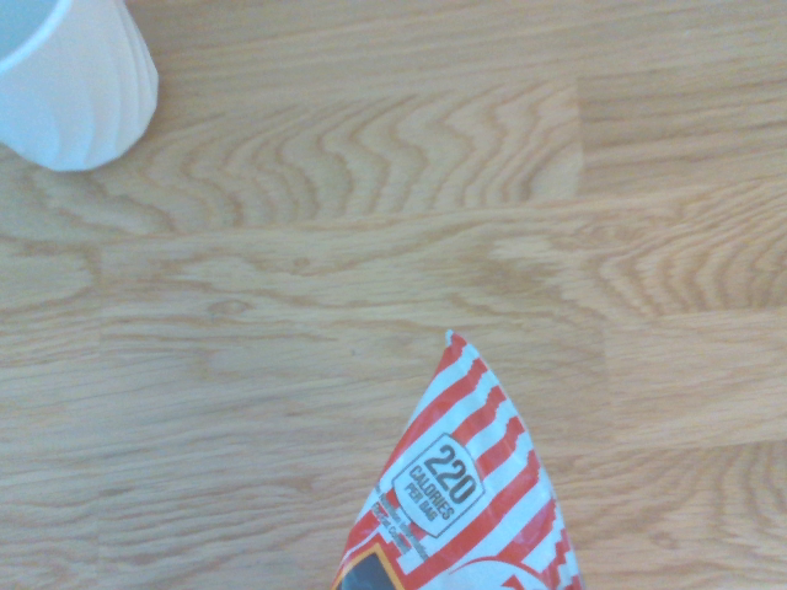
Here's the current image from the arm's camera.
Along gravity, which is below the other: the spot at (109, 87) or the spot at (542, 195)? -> the spot at (542, 195)
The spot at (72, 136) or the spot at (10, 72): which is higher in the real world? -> the spot at (10, 72)
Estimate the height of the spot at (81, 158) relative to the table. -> 1.8 centimetres
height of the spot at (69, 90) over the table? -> 5.5 centimetres
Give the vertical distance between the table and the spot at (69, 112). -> 4.6 centimetres
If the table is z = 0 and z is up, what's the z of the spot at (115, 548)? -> 0.0 centimetres
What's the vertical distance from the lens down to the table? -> 28.7 centimetres
